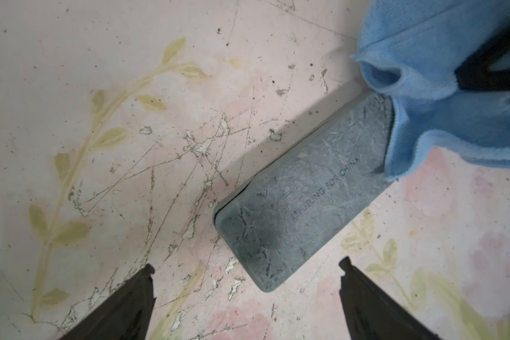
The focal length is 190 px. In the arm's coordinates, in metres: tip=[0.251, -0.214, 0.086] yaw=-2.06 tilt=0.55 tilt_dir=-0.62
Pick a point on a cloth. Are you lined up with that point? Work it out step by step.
Cloth: at (418, 39)
Spot straight below the gripper: (244, 252)
Offset right in the picture ≈ 0.138 m
Offset up in the picture ≈ 0.151 m
Picture right, in the arm's axes = (cos(yaw), sin(yaw)) = (cos(-2.06), sin(-2.06)) = (-0.470, -0.883)
Picture up, in the arm's axes = (-sin(yaw), cos(yaw)) = (0.883, -0.470)
Move = offset right × picture right + offset up × picture up = 0.138 × (-0.470, -0.883) + 0.151 × (0.883, -0.470) = (0.068, -0.193) m
New position = tip + move = (0.251, -0.214) + (0.068, -0.193) = (0.319, -0.407) m
Length of the move = √(0.068² + (-0.193)²) = 0.205 m
Lined up (within 0.02 m)? 0.205 ≥ 0.02, so no
